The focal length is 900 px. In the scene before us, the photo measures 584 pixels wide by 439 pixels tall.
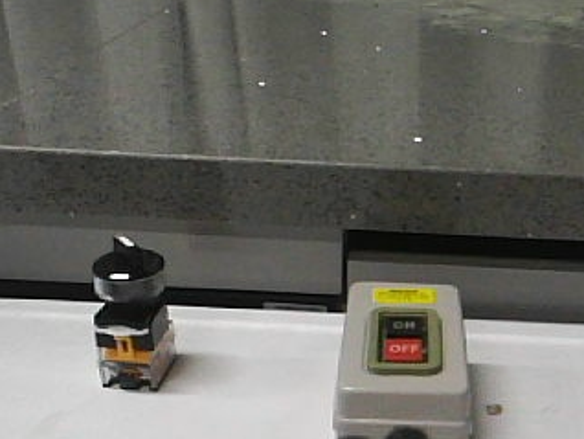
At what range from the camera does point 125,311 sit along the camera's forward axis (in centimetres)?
45.1

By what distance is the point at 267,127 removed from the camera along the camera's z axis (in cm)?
55.6

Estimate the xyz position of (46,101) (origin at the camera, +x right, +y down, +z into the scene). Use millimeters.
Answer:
(-157, -75, 606)

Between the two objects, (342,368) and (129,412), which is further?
(129,412)

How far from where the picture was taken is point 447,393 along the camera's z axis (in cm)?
37.6

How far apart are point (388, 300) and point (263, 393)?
0.082 meters

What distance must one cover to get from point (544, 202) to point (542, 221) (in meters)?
0.011

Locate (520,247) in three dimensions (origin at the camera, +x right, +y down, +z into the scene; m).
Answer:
(0.132, 0.016, 0.514)

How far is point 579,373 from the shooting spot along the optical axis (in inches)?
18.60

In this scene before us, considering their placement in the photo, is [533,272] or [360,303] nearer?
[360,303]

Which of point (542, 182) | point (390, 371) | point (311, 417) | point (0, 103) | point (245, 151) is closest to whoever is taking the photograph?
point (390, 371)

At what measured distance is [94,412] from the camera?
17.76 inches

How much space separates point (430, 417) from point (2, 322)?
0.274 m

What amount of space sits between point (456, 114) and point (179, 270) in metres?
0.202

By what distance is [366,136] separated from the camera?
53.7 cm

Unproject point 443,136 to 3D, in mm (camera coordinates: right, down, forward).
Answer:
(91, -49, 537)

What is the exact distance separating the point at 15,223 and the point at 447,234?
0.824 ft

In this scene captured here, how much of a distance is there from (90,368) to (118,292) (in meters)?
0.062

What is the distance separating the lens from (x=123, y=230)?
0.532m

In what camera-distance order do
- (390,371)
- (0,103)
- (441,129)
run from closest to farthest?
(390,371) → (441,129) → (0,103)

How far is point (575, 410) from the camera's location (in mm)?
442

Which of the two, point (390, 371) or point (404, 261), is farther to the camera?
point (404, 261)

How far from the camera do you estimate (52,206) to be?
529 millimetres
